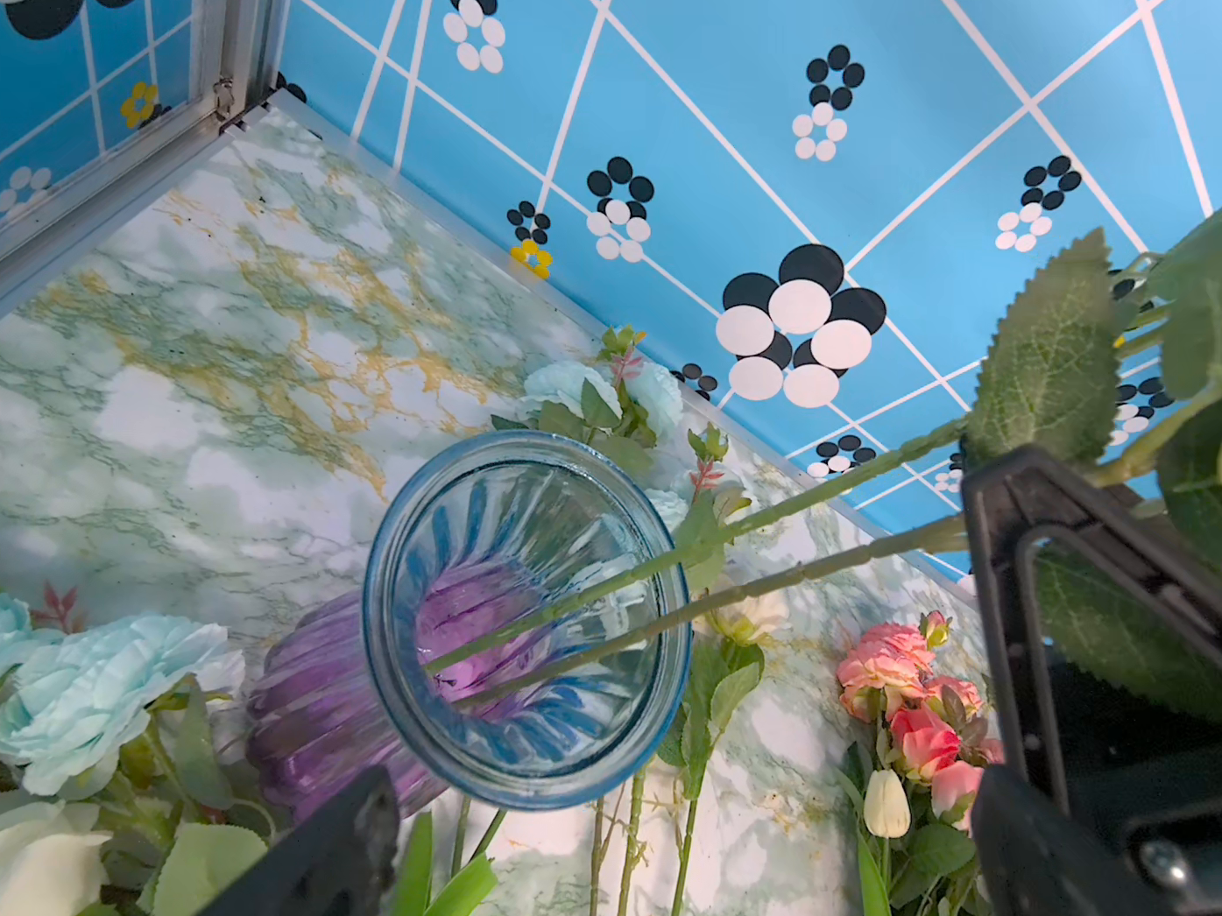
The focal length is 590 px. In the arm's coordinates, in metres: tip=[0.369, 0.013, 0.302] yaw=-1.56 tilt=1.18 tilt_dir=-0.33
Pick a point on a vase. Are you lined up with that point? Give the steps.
Vase: pixel (380, 606)
Spot straight below the gripper: (306, 854)
Gap right in the image: about -0.038 m (measured parallel to the ground, though from here the point appears right of the landing spot)
Gap up in the image: about 0.042 m
Image right, in the arm's axes = (cos(yaw), sin(yaw)) = (cos(-1.56), sin(-1.56)) = (0.011, -1.000)
Image up, in the arm's axes = (-sin(yaw), cos(yaw)) = (1.000, 0.011)
Move = gap right * image right + gap up * image up = -0.038 * (0.011, -1.000) + 0.042 * (1.000, 0.011) = (0.042, 0.038) m
Target = tip + move = (0.369, 0.013) + (0.042, 0.038) = (0.411, 0.051) m
Distance to move = sqrt(0.042^2 + 0.038^2) = 0.057 m
Lined up (within 0.02 m)? 0.057 >= 0.02, so no
